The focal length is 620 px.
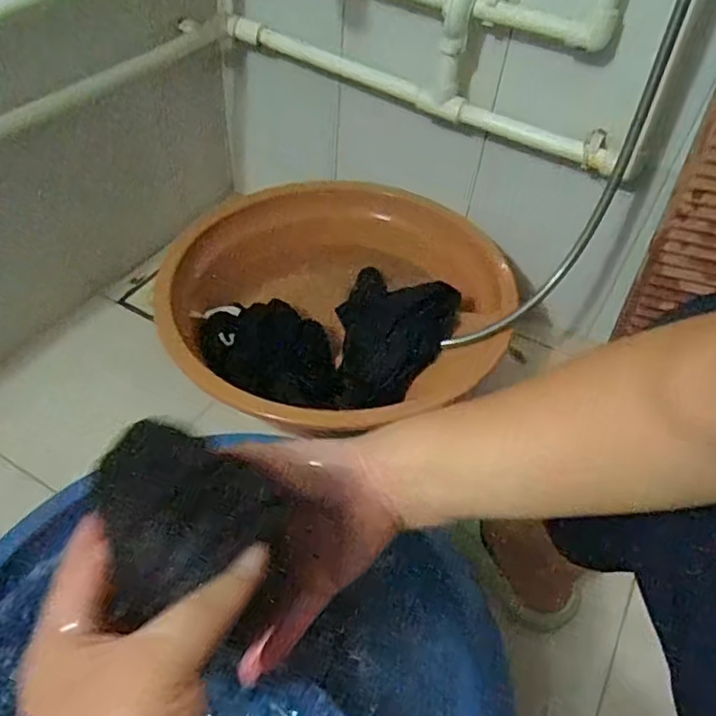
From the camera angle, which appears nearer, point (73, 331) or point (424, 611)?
point (424, 611)

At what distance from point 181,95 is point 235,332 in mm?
471

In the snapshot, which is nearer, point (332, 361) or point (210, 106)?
point (332, 361)

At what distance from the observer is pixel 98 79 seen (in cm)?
100.3

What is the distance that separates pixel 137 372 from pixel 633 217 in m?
0.871

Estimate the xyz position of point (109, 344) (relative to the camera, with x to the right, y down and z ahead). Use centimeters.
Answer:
(-44.7, -2.4, 111.2)

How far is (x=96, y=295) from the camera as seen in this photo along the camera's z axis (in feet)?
3.570

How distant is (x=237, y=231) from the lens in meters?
0.982

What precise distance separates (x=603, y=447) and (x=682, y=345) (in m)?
0.061

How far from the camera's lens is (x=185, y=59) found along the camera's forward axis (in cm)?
102.6

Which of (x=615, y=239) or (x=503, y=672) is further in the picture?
(x=615, y=239)

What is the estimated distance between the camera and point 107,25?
966 millimetres

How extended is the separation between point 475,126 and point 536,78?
0.321 ft

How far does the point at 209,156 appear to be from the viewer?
1137 mm

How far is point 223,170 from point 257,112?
0.126 m

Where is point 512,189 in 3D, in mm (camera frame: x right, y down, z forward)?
(234, -255, 935)

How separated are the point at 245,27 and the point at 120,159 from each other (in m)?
0.305

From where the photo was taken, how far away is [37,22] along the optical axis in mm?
944

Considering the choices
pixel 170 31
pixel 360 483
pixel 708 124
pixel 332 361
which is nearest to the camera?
pixel 360 483

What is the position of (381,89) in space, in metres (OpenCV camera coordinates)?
(0.034, -0.389, 0.895)

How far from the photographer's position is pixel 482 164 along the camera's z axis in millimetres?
928

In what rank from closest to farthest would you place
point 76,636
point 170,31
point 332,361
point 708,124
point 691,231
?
1. point 76,636
2. point 708,124
3. point 691,231
4. point 332,361
5. point 170,31

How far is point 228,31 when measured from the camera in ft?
3.303
